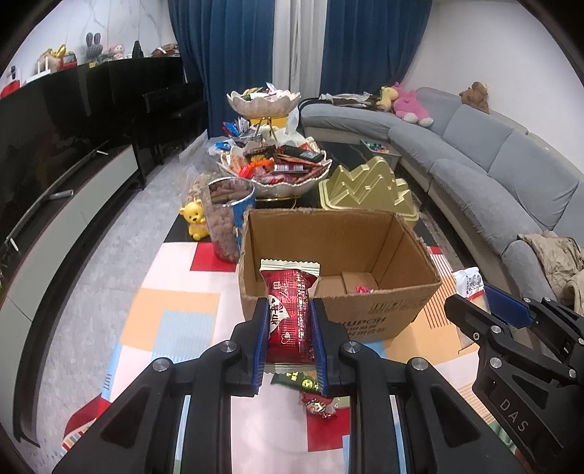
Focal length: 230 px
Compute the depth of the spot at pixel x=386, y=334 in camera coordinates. About 29.9cm.
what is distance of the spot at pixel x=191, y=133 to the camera About 184.9cm.
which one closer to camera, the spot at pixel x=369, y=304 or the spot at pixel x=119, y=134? The spot at pixel x=369, y=304.
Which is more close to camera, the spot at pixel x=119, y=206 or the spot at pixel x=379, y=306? The spot at pixel x=379, y=306.
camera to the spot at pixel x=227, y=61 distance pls About 167.1cm.
